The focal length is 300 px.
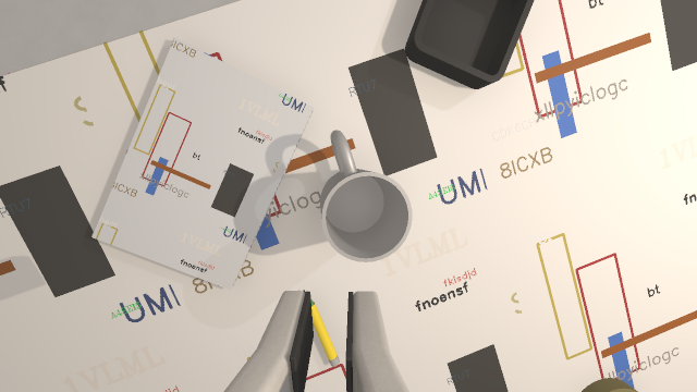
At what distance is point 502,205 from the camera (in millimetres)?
322

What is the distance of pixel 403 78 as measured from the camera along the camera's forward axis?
294mm

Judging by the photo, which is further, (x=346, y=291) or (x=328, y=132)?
(x=346, y=291)

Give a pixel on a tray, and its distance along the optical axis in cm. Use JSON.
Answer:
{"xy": [467, 38], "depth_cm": 29.3}

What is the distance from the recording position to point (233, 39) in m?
0.27

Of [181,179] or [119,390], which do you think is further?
[119,390]

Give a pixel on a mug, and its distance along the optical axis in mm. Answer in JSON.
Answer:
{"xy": [363, 209], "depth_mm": 302}

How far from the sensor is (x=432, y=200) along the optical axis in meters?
0.31

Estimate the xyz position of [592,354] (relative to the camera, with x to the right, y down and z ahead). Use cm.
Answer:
(29.7, 19.3, 35.9)

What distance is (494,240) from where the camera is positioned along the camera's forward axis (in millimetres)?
326

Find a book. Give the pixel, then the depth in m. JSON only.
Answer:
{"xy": [202, 167], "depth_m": 0.273}

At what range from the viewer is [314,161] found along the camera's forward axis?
0.966 feet

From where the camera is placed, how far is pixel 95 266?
0.28 meters

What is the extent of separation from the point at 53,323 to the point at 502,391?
48.6 cm

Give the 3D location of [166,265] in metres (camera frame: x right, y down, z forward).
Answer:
(-0.173, 0.066, 0.281)

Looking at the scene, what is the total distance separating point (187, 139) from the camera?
0.27 metres

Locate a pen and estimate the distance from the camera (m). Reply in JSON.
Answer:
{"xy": [323, 335], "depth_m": 0.307}

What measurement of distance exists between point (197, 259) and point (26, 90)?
208 mm

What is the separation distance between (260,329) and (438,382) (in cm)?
21.2

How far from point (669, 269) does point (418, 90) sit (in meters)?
0.38

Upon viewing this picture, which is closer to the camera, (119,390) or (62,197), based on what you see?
(62,197)
